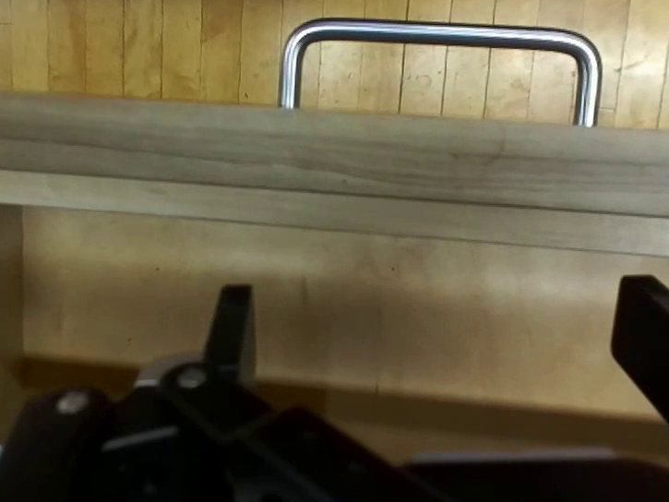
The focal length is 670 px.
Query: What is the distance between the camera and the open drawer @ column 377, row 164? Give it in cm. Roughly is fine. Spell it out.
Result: Seventeen centimetres.
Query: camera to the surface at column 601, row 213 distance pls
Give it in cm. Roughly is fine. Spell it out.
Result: Seventeen centimetres.
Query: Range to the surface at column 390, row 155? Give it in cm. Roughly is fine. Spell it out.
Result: Sixteen centimetres.
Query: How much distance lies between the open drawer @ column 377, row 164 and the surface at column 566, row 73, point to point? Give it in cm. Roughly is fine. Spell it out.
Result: Eighty-four centimetres.
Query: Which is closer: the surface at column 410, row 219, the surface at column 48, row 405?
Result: The surface at column 48, row 405.
